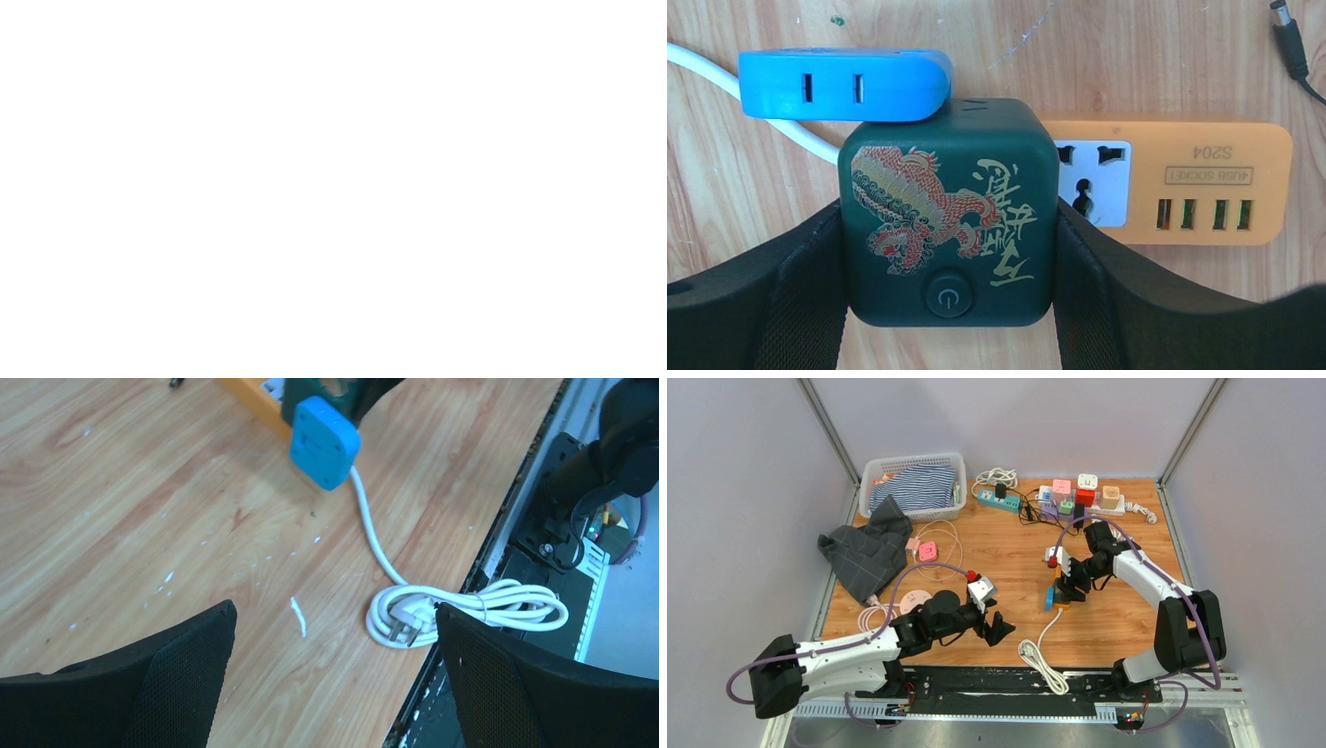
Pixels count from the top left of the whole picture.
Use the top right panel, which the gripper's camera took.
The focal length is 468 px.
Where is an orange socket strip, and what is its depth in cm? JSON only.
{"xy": [1188, 181], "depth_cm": 17.8}
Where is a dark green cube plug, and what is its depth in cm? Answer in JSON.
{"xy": [946, 213], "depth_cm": 11.9}
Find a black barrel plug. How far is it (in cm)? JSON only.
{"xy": [1288, 29], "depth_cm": 18.4}
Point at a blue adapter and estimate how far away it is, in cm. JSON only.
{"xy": [845, 84], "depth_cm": 11.9}
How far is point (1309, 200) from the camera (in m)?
0.208
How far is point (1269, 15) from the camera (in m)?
0.193
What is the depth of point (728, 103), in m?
0.207
